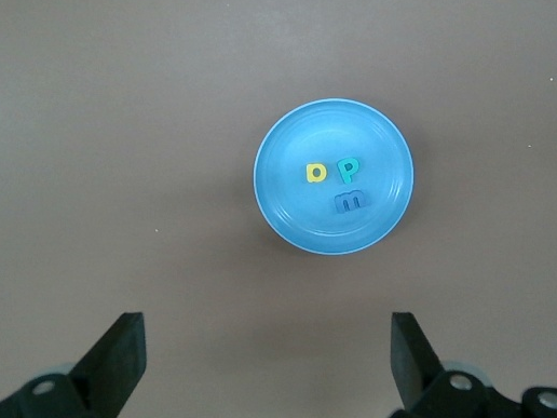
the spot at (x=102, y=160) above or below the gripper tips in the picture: above
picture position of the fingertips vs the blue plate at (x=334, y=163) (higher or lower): lower
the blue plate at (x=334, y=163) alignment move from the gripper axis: right 58 millimeters, up 30 millimeters
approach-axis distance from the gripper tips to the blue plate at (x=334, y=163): 371 millimeters
